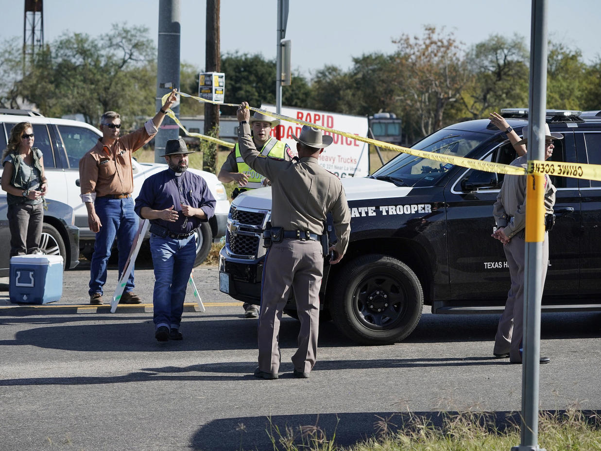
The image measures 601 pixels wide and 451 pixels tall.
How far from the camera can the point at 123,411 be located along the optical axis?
16.3 feet

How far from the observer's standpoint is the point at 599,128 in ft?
23.1

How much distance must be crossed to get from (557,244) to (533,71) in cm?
360

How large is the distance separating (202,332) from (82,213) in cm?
411

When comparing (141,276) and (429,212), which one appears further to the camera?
(141,276)

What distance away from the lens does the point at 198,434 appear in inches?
180

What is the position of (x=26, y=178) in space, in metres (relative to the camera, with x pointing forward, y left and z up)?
(8.53, 3.08, 0.53)

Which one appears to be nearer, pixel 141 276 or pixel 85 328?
pixel 85 328

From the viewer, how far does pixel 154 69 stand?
67.5 metres

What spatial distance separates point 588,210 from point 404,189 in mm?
1655

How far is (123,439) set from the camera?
448 centimetres

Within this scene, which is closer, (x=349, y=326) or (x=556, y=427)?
(x=556, y=427)

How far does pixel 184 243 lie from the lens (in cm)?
697

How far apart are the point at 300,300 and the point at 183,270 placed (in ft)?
5.41

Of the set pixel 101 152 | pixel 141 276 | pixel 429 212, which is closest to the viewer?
pixel 429 212

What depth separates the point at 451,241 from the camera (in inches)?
262

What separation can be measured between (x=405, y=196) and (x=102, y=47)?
209ft

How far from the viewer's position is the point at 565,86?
60440 mm

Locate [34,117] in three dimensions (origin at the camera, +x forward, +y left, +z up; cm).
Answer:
(1074, 377, 153)

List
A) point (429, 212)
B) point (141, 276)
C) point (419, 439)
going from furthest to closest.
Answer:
point (141, 276)
point (429, 212)
point (419, 439)

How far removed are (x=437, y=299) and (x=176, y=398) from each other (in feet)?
8.59

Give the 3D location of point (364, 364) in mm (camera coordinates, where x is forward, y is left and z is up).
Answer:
(6224, -526, -1142)

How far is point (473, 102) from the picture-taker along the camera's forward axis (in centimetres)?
6790
